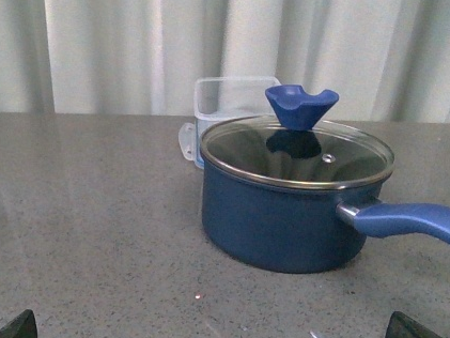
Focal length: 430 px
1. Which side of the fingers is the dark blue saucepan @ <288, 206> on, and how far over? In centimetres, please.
right: 8.5
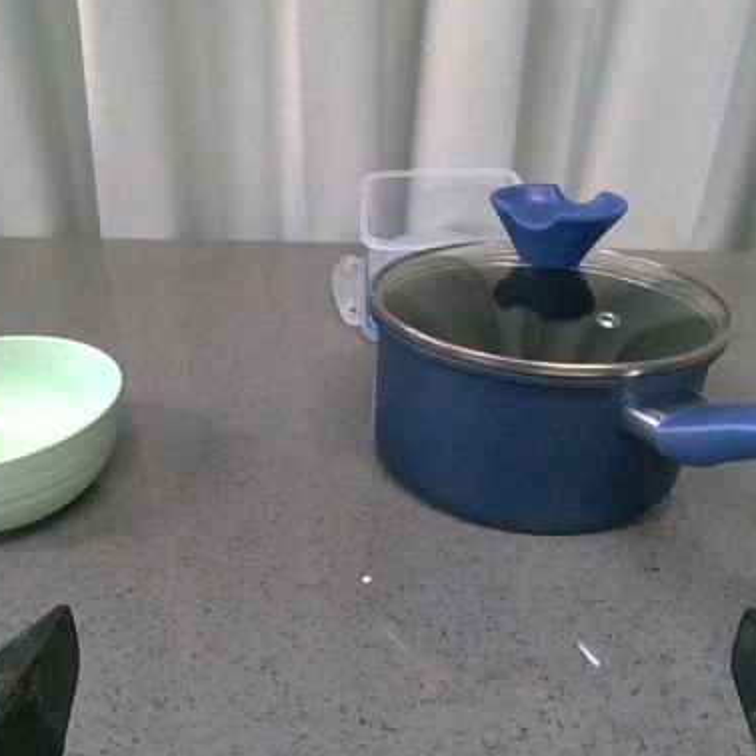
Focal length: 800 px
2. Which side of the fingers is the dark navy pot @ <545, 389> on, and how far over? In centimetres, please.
right: 8.1
